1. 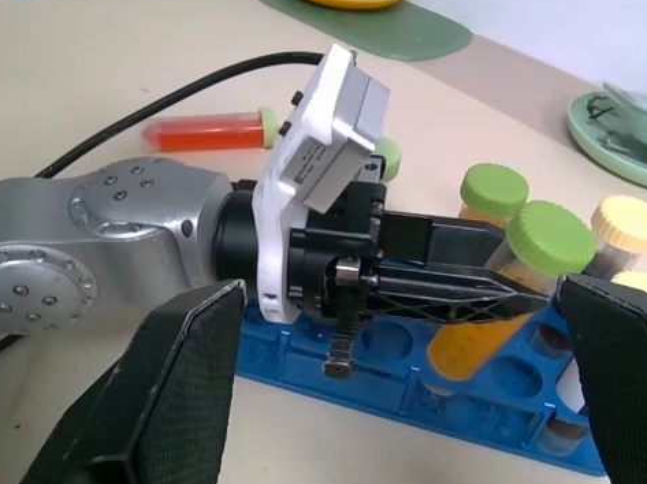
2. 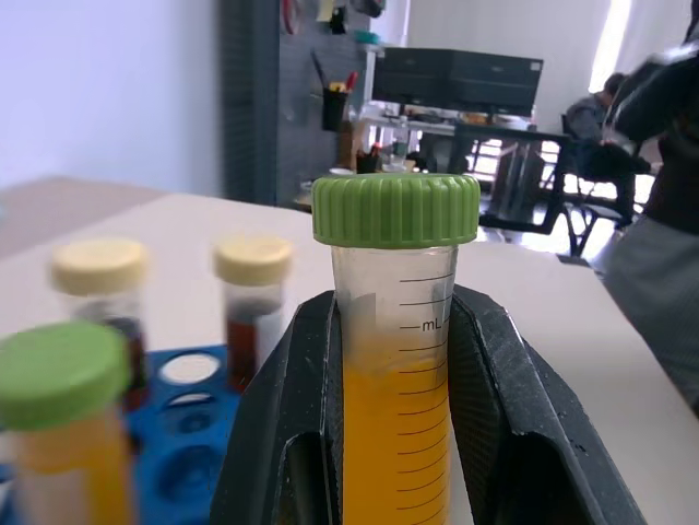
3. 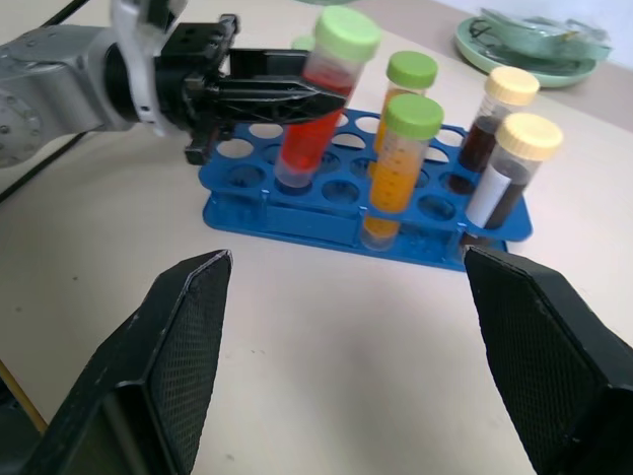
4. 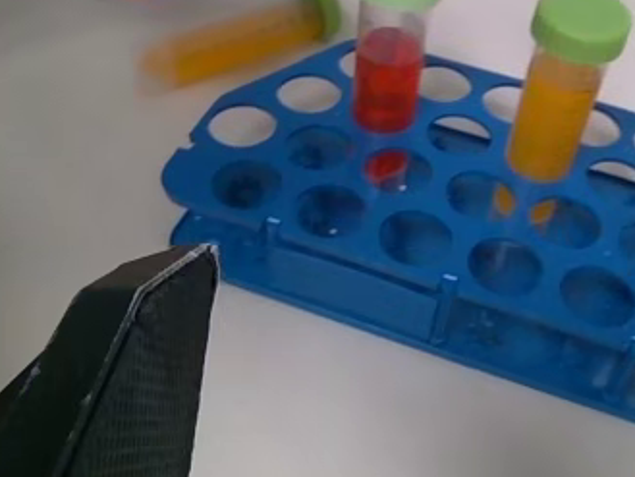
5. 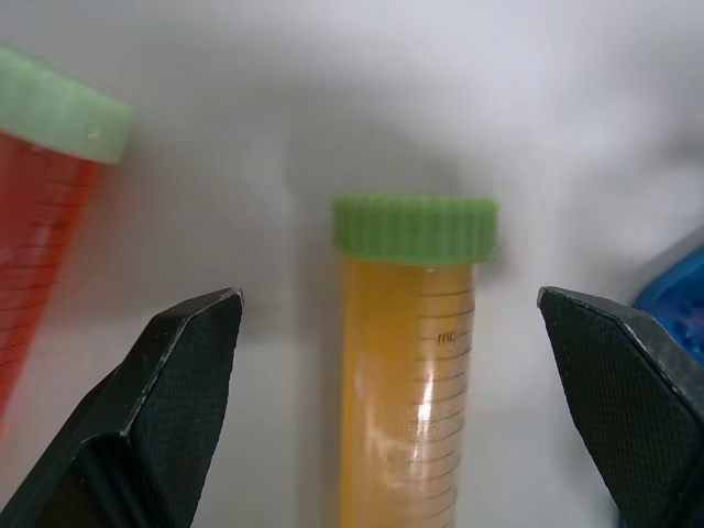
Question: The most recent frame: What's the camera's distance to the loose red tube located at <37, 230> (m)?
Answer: Somewhere near 0.091 metres.

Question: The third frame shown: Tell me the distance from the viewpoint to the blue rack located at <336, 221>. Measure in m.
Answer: Estimated at 0.283 metres.

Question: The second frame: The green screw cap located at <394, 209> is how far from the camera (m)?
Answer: The depth is 0.072 metres.

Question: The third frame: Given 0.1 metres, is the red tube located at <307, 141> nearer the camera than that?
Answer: no

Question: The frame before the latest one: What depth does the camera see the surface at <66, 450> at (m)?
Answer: It's 0.061 metres away.

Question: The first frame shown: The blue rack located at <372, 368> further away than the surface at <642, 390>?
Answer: yes

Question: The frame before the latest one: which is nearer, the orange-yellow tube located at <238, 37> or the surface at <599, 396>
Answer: It's the surface at <599, 396>.

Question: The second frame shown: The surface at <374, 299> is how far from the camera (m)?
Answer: 0.082 metres.

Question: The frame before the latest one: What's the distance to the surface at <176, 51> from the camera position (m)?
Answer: I'd say 0.389 metres.

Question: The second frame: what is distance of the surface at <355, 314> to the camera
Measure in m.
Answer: Depth: 0.085 metres.

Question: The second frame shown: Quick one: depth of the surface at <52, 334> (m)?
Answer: Looks like 0.121 metres.

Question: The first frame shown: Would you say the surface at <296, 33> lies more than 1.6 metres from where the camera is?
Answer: no

